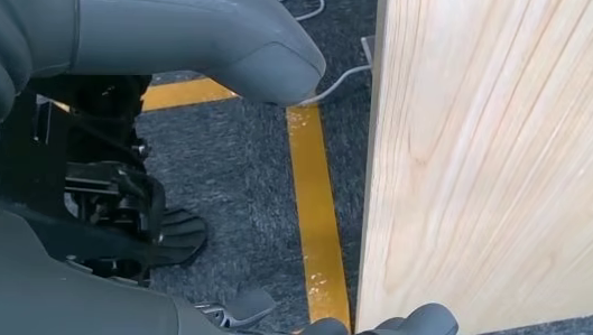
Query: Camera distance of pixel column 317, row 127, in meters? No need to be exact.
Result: 0.88
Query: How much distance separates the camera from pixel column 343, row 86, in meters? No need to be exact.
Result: 0.92
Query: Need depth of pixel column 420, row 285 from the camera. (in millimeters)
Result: 455
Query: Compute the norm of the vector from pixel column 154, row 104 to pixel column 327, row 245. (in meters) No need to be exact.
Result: 0.43
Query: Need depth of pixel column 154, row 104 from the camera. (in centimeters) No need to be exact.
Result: 93
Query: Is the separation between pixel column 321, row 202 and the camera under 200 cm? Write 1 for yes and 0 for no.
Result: 1
